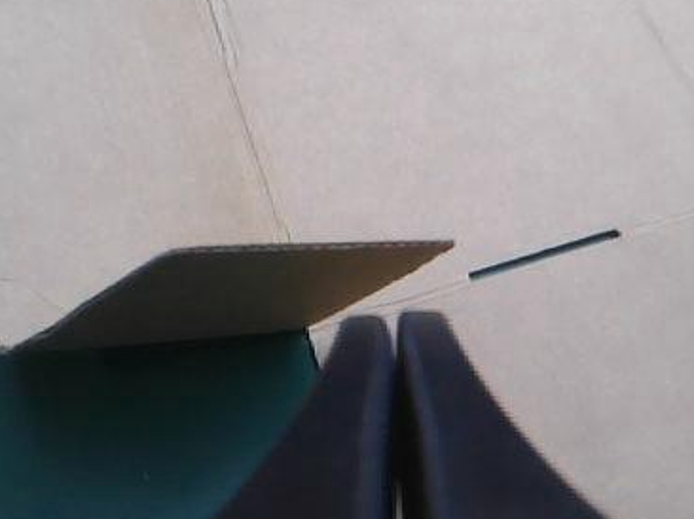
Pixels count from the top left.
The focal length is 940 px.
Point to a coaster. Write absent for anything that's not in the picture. absent
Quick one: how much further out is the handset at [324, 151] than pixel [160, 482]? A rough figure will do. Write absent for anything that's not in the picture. absent
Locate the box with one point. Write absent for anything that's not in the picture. [431, 35]
